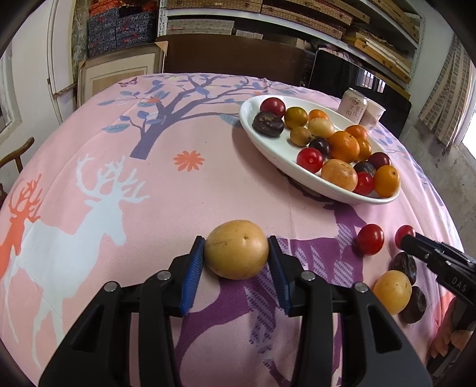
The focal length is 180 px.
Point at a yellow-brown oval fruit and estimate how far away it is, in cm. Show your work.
Location: (237, 249)
Edges: (204, 249), (268, 249)
Apparent size = 268 − 204 = 64 px
Actual size ≈ 3.8 cm
Distance = focal length × actual size / apparent size = 180 × 3.8 / 64 = 10.7 cm
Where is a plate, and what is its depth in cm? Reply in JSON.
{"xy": [268, 149], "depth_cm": 16.3}
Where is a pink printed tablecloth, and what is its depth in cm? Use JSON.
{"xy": [149, 190], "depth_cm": 15.6}
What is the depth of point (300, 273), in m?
0.078
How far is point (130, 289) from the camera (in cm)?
6.9
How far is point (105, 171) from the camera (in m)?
0.161
